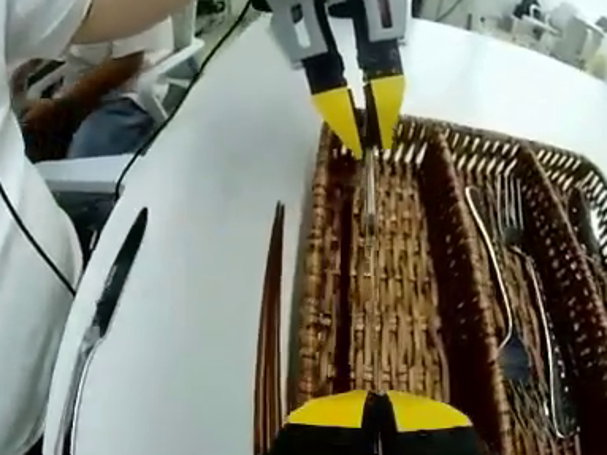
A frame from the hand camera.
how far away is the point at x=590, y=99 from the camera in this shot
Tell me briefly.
The point at x=590, y=99 sits 0.433 m from the camera.
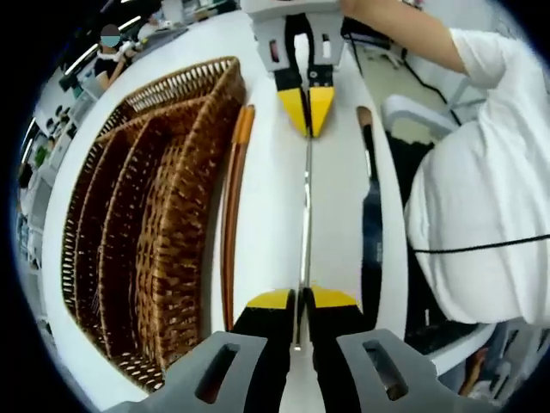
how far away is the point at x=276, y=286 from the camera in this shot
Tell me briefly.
The point at x=276, y=286 sits 0.123 m from the camera.
